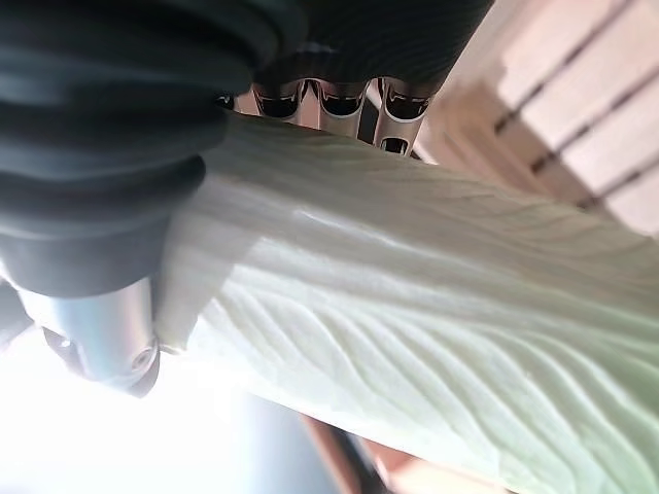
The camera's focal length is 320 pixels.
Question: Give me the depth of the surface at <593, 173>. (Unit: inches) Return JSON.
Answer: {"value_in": 17.0}

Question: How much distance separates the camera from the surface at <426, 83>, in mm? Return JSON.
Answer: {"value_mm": 96}

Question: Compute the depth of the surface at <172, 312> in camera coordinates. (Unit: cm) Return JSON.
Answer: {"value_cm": 8.6}

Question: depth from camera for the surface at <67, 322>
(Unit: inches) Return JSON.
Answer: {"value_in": 2.8}

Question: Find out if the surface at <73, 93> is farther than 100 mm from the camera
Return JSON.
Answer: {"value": false}

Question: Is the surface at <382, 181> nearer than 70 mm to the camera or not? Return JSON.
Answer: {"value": false}

